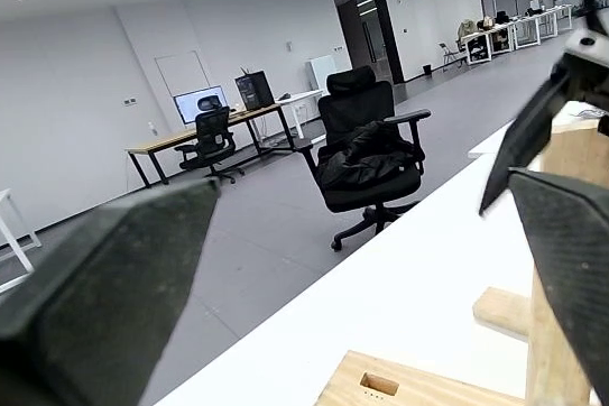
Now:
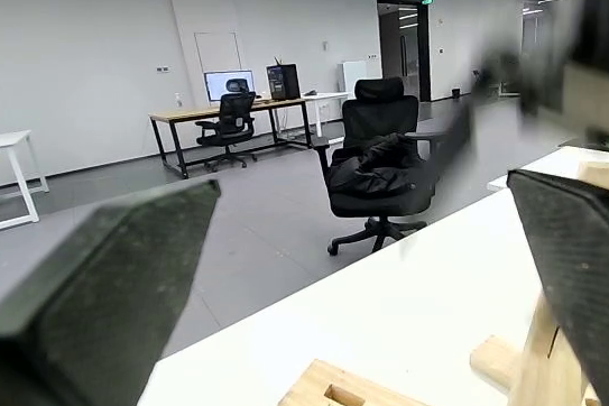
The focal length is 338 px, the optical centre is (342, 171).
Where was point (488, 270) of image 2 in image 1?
[481, 232]
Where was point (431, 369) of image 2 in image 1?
[443, 331]
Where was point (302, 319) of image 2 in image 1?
[317, 312]
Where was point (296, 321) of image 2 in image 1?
[312, 315]
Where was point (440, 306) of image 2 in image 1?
[442, 274]
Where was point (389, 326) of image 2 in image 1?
[399, 301]
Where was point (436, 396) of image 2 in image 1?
[452, 353]
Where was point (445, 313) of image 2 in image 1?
[448, 278]
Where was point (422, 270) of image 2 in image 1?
[420, 244]
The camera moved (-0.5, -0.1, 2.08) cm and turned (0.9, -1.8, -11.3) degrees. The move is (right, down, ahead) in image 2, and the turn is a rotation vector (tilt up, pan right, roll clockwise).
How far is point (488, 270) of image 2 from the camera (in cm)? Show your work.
Match in image 1: (481, 232)
Lens distortion: small
Without the rotation = (481, 232) rotated by (-0.9, 1.8, 11.3) degrees = (479, 266)
Disparity in x = 479 - 488 = -9 px, too small to triangulate
Depth by eye ≈ 51.2 cm
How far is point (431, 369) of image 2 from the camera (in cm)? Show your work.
Match in image 1: (443, 331)
Lens distortion: small
Without the rotation = (443, 331) rotated by (-0.9, 1.8, 11.3) degrees = (421, 357)
Disparity in y = 357 - 369 = -12 px
Pixels from centre = 357 - 171 = 186 px
Depth = (focal length * move down - pixels from centre * move ahead) / disparity = (338 * (-0.1) - 186 * 2.08) / (-12) = (-33.8 - 386.88) / (-12) = -420.68 / (-12) = 35.1 cm
